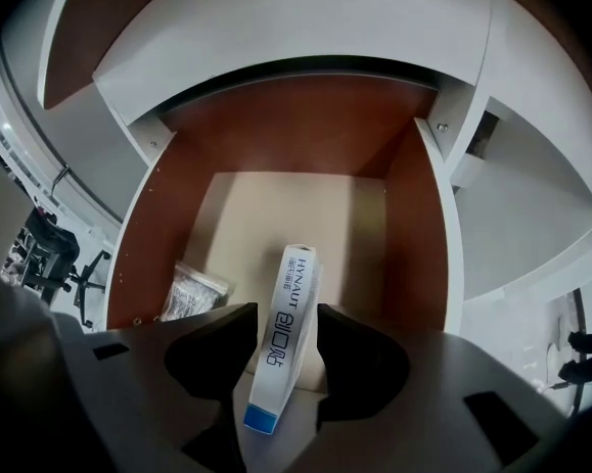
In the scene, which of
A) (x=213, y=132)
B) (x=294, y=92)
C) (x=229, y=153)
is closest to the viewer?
(x=294, y=92)

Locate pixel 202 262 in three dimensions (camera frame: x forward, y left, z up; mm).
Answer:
(188, 124, -36)

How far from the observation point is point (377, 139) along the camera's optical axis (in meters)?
0.119

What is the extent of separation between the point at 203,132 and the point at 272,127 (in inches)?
3.40

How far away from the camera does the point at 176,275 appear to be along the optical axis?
172 mm

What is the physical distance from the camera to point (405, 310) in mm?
98

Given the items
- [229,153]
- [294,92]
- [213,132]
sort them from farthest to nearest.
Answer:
[229,153] → [213,132] → [294,92]

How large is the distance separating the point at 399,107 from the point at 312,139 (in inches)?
3.30

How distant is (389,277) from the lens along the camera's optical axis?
137 mm

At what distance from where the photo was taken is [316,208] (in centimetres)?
17.7

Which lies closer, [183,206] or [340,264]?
[340,264]

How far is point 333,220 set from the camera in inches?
6.70

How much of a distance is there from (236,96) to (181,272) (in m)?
0.209

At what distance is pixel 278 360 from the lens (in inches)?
2.93

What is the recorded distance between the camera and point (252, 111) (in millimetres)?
114

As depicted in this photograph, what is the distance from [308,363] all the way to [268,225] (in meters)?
0.161

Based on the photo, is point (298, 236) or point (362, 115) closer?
point (362, 115)

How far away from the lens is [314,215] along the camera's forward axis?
176mm

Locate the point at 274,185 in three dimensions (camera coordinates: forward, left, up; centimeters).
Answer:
(19.5, 2.8, 6.7)

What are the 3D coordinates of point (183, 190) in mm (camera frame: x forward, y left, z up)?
(175, 152, 61)

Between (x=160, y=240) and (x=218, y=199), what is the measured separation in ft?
0.319

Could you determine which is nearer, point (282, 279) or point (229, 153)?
point (282, 279)

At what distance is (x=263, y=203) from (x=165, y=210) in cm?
12.6
